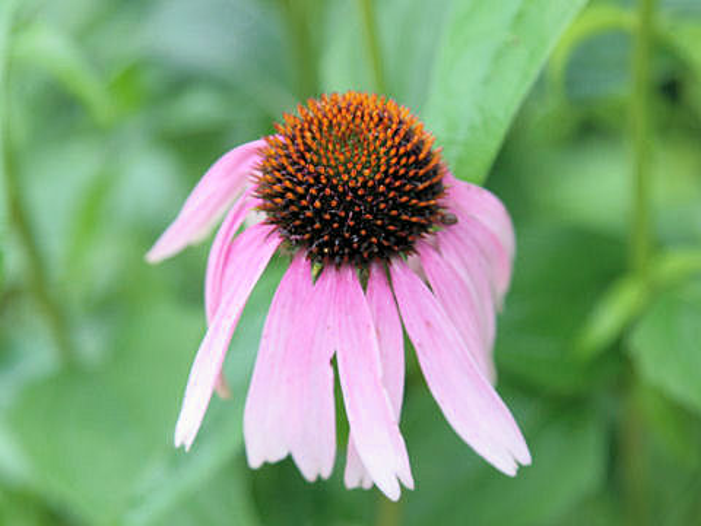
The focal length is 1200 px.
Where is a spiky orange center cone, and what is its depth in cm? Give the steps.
Pixel: (351, 178)
Opposite edges: (259, 170), (443, 189)
Span in the image = √((443 - 259)² + (189 - 170)²) = 185 px
True span ≈ 3.2 cm
Depth = focal length × true span / span in the image = 1200 × 3.2 / 185 = 20.8 cm
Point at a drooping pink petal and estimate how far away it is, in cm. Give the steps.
Pixel: (365, 386)
Opposite edges: (339, 269), (392, 497)
Span in the image = √((392 - 339)² + (497 - 269)²) = 234 px
True span ≈ 3.6 cm
Depth = focal length × true span / span in the image = 1200 × 3.6 / 234 = 18.5 cm
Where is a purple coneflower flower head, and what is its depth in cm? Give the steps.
Pixel: (352, 288)
Opposite edges: (308, 101), (396, 498)
Span in the image = √((396 - 308)² + (498 - 101)²) = 407 px
True span ≈ 6.9 cm
Depth = focal length × true span / span in the image = 1200 × 6.9 / 407 = 20.3 cm
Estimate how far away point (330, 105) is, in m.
0.216
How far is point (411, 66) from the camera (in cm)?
29.0
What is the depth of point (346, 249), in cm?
20.4
